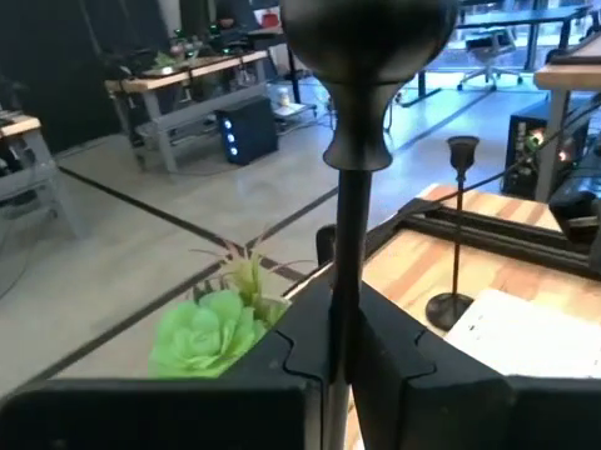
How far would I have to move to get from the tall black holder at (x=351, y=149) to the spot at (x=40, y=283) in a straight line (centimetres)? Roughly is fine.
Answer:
275
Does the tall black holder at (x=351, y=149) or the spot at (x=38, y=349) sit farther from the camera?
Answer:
spot at (x=38, y=349)
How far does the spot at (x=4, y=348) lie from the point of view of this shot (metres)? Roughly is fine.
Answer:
1.89
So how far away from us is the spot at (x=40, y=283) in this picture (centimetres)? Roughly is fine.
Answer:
234
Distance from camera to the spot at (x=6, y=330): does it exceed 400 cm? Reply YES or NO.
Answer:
NO
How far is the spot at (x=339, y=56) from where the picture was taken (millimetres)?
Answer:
69
